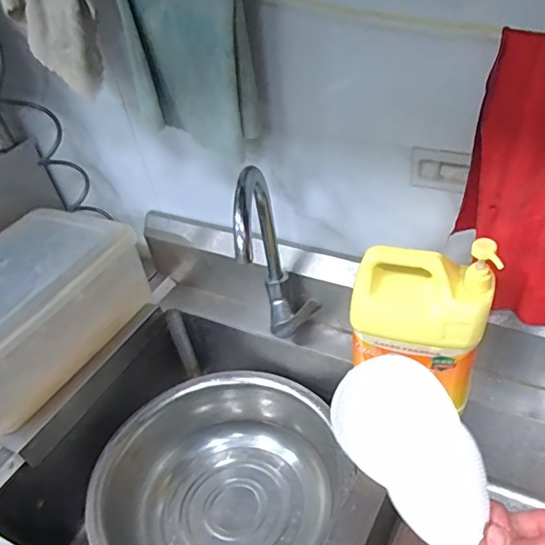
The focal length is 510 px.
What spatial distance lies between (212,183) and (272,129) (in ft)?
0.879

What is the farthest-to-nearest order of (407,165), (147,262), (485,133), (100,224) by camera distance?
(147,262)
(100,224)
(407,165)
(485,133)

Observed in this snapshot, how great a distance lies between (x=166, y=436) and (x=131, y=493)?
128mm

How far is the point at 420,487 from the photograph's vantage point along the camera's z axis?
31.4 centimetres

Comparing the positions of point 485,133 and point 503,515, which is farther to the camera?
point 485,133

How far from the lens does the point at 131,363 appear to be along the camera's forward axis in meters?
1.032

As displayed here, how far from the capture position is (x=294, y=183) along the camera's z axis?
883mm

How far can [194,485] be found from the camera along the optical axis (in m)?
1.014

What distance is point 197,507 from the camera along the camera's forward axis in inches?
38.36

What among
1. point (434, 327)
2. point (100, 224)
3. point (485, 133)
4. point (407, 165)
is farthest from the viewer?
point (100, 224)

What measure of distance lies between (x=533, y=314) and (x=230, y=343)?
62.2cm

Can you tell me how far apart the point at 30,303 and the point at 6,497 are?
32.1 centimetres

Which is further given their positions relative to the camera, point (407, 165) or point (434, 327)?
point (407, 165)

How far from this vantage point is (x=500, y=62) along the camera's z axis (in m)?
0.566

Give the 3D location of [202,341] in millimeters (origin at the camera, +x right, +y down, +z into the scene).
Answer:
(-150, 161, 1127)

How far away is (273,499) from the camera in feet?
3.139

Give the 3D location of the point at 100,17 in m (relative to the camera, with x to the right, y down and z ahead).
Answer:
(-0.237, -0.346, 0.818)

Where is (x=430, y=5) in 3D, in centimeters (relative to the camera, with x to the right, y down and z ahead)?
(18.2, -29.1, 62.5)

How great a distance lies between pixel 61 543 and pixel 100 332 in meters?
0.421

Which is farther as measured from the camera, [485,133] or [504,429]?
[504,429]

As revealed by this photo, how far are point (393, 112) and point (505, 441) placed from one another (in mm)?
571

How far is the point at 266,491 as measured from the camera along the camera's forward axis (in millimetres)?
978

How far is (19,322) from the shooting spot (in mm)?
861
